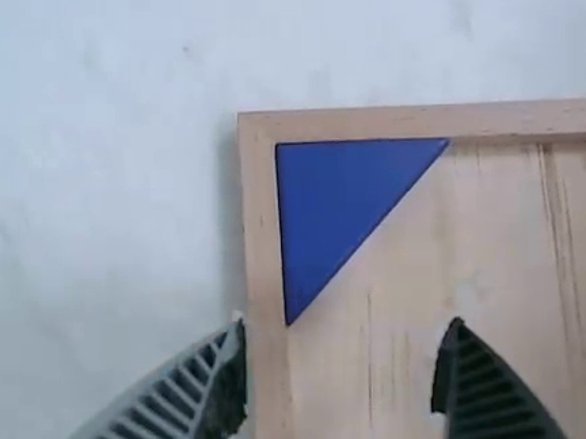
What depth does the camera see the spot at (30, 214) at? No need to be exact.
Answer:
The depth is 15 centimeters.
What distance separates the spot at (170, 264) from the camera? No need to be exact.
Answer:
Its depth is about 15 centimeters.
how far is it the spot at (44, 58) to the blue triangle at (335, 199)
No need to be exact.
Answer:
About 8 centimeters.
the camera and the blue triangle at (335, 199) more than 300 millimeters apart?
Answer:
No.
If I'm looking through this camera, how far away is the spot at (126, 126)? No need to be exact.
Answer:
Its depth is about 16 centimeters.
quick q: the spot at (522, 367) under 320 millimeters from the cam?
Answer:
Yes.
